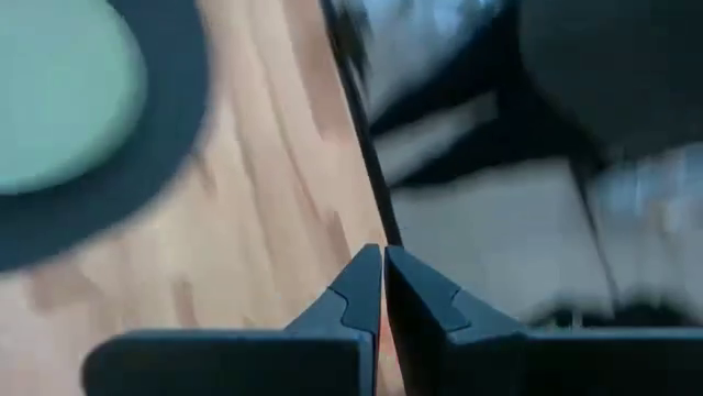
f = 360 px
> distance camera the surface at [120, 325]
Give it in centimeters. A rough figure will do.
The depth is 28 cm.
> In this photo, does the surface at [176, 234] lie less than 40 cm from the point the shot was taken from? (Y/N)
Y
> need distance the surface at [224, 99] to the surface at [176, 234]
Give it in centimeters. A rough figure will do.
14 cm
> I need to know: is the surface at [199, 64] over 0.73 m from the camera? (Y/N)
N
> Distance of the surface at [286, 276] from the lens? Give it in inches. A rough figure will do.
Somewhere near 14 in.
